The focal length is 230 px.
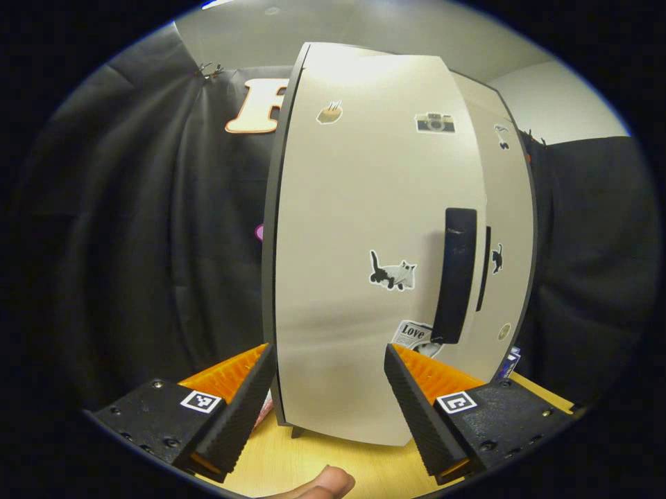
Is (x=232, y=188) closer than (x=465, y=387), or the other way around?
(x=465, y=387)

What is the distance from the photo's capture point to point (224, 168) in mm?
603

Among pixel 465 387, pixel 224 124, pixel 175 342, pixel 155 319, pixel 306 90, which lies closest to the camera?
pixel 465 387

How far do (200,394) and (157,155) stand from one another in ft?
2.31

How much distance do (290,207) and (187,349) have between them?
66.8 cm

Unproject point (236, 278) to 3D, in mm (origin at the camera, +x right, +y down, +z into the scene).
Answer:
(-311, 104, 659)

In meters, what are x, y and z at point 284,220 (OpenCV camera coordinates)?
(-0.064, -0.044, 0.282)

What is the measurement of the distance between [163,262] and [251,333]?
0.40 metres

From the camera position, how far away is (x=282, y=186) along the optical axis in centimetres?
28.2

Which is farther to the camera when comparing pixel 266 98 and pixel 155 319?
pixel 266 98

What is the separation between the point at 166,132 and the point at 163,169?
5.87 inches

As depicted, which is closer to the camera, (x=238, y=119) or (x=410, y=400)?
(x=410, y=400)

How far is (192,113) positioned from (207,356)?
100.9cm

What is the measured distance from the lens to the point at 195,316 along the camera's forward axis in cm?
59.3

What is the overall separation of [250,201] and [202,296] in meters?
0.39

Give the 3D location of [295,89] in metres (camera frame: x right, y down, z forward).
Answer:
(-0.062, -0.313, 0.280)

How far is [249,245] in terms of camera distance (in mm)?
656

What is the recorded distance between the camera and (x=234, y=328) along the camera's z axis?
0.67 meters

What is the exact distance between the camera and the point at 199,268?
615 millimetres

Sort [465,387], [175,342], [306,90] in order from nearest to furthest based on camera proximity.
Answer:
[465,387]
[306,90]
[175,342]

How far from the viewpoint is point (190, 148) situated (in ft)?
1.84

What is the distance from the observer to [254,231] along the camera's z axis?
0.65m

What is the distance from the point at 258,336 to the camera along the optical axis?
69.3 cm
